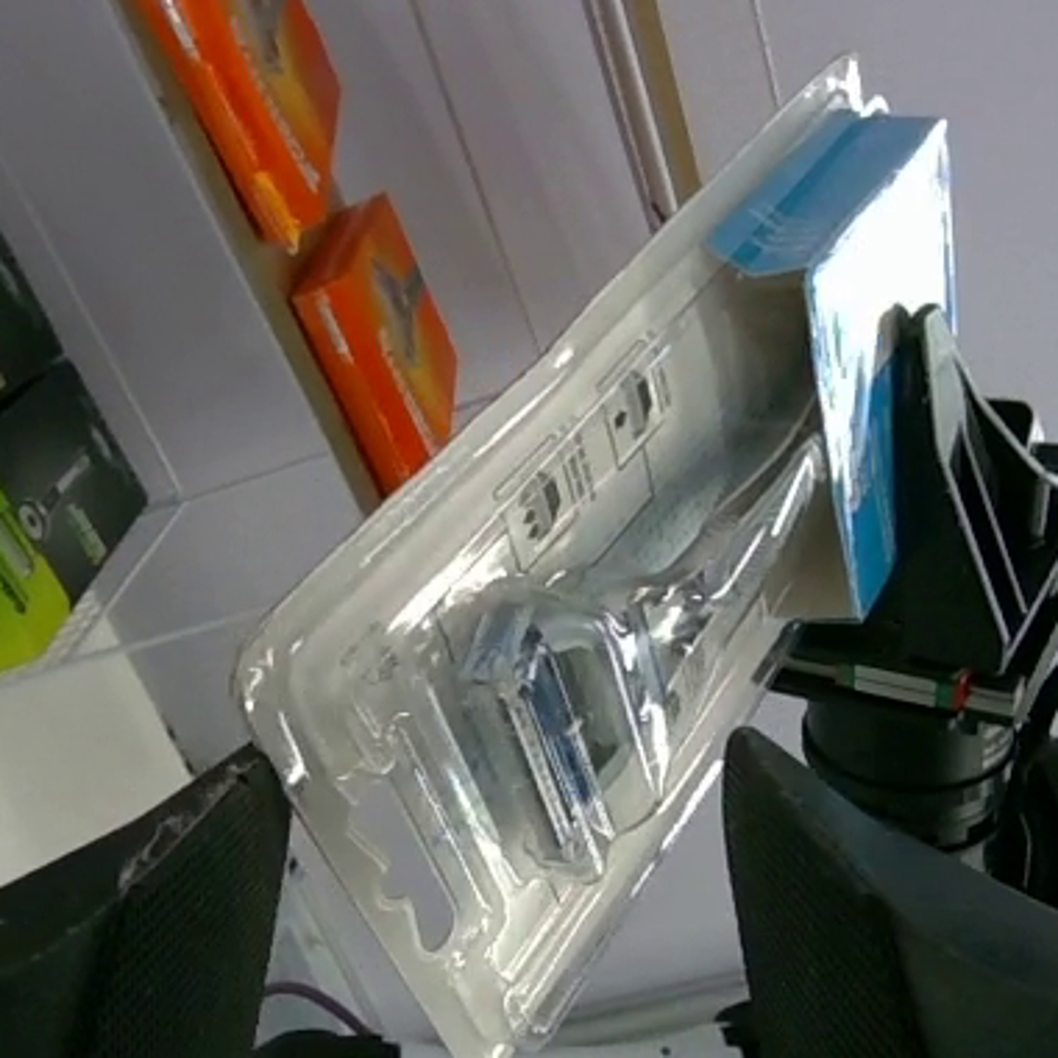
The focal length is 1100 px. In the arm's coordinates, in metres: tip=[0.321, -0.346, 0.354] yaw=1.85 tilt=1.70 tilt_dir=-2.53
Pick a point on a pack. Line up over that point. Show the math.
Pack: at (577, 672)
Spot straight below the gripper: (408, 781)
Error right in the image ≈ 0.005 m
Error up in the image ≈ 0.020 m
Image right, in the arm's axes = (cos(yaw), sin(yaw)) = (cos(1.85), sin(1.85)) = (-0.276, 0.961)
Image up, in the arm's axes = (-sin(yaw), cos(yaw)) = (-0.961, -0.276)
Move = error right × image right + error up × image up = 0.005 × (-0.276, 0.961) + 0.020 × (-0.961, -0.276) = (-0.021, -0.001) m
Goal = tip + move = (0.321, -0.346) + (-0.021, -0.001) = (0.300, -0.347) m
Length of the move = √((-0.021)² + (-0.001)²) = 0.021 m
Already lined up (within 0.02 m)? 0.021 ≥ 0.02, so no
